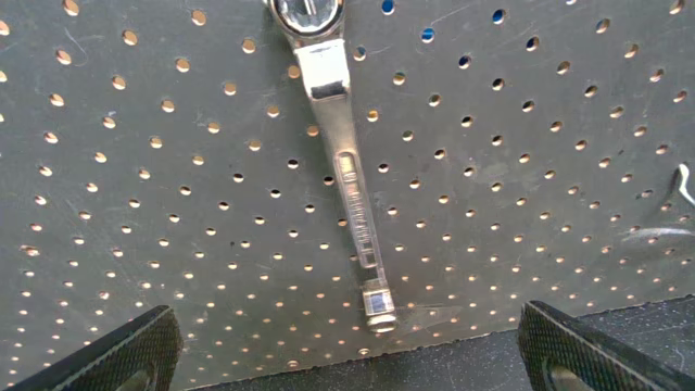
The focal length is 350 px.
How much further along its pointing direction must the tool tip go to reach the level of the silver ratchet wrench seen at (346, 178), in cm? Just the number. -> 7
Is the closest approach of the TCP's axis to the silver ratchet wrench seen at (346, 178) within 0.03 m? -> yep
